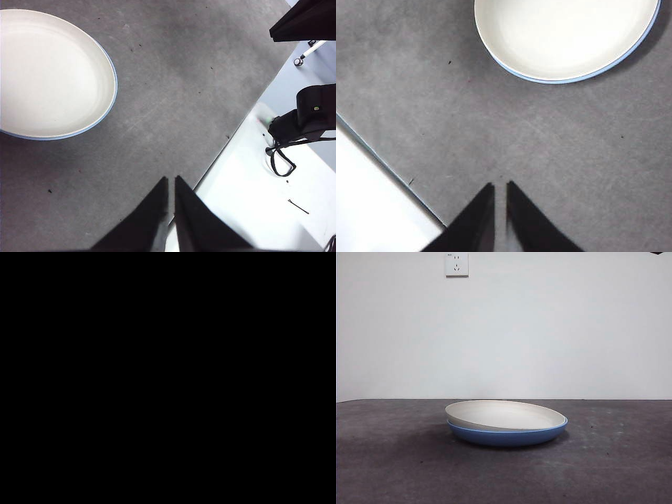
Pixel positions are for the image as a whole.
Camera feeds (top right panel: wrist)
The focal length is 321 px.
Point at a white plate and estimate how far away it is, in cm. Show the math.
Pixel: (568, 10)
Endpoints: (475, 14), (657, 14)
Apparent size = 657 - 475 = 182 px
True size ~ 19.8 cm
Distance = focal length * true size / apparent size = 321 * 19.8 / 182 = 34.9 cm
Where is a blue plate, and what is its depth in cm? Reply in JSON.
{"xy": [636, 45], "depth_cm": 31.6}
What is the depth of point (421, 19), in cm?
45.6
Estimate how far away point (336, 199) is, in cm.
41.1
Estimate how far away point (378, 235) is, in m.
0.376
